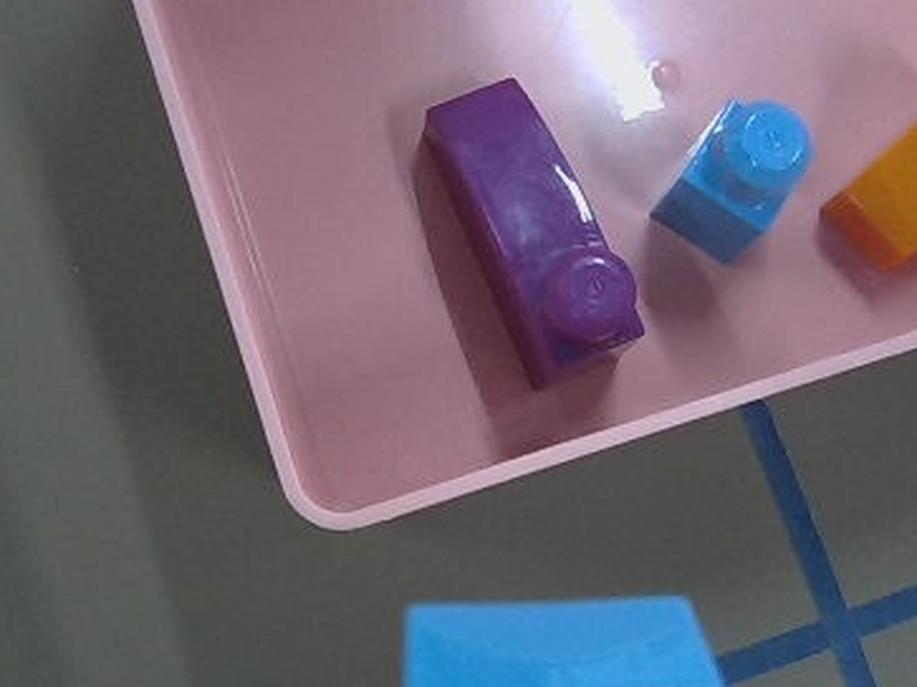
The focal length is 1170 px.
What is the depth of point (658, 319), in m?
0.393
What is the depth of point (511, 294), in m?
0.354
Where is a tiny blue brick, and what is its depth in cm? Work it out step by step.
Pixel: (751, 157)
Opposite edges: (695, 146), (781, 203)
Span in pixels = √((781 - 695)² + (203 - 146)²) = 103 px
Actual span ≈ 3.2 cm
Distance from the camera = focal length × actual span / span in pixels = 1170 × 3.2 / 103 = 36.3 cm
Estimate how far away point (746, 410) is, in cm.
39.1
